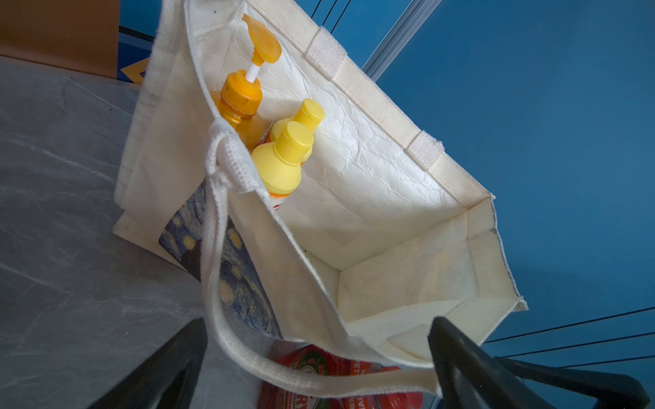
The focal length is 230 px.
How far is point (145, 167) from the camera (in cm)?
20.2
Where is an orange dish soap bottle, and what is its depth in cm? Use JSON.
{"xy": [237, 100], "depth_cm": 21.4}
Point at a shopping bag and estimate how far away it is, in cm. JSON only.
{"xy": [376, 253], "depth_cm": 40.1}
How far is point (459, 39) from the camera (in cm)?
57.7
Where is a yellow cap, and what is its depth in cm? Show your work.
Position in the image: (294, 142)
Opposite edges: (282, 160), (305, 126)
Size in pixels = sqrt((305 - 282)^2 + (160 - 126)^2) = 41 px
Physical size ≈ 3.6 cm
Depth = focal length * physical size / size in pixels = 230 * 3.6 / 41 = 20.2 cm
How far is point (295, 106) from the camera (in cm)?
28.1
